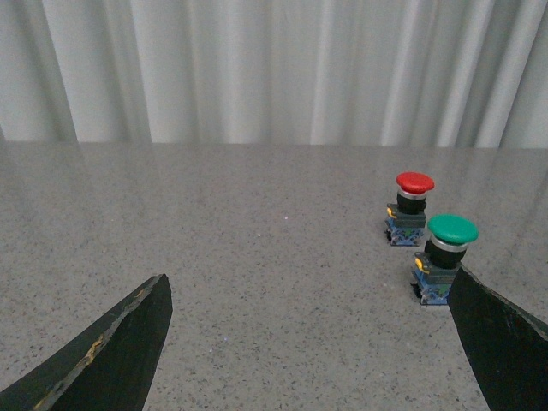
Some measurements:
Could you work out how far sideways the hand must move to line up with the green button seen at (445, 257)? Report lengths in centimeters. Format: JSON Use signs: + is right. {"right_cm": 13.2}
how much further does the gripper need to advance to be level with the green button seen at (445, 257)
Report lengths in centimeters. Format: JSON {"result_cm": 14.4}
